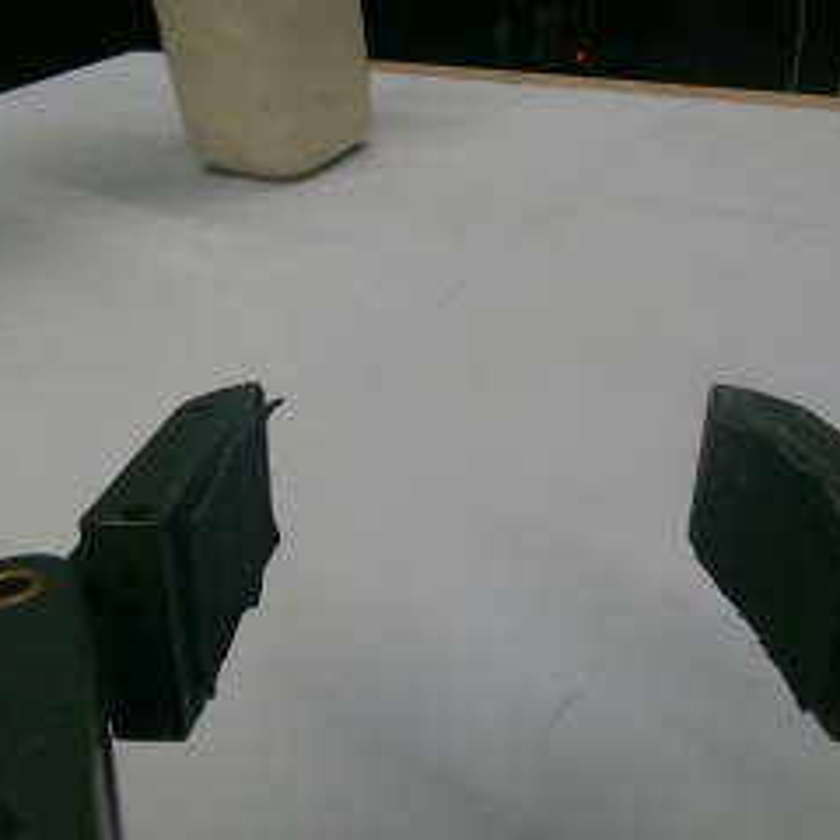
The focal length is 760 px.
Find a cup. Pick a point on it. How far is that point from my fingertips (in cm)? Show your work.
Where the fingertips would meet: at (482, 464), depth: about 11.2 cm
Cup: at (264, 78), depth: about 34.5 cm
Ahead = object depth - fingertip depth = 34.5 - 11.2 = 23.3 cm
Right of the fingertips: about -8.1 cm
Down from the fingertips: about -16.2 cm
Distance = sqrt(ahead^2 + right^2 + down^2) = sqrt(23.3^2 + (-8.1)^2 + (-16.2)^2) = 29.5 cm
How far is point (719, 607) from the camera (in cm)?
15.9
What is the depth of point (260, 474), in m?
0.10
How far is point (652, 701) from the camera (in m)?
0.14
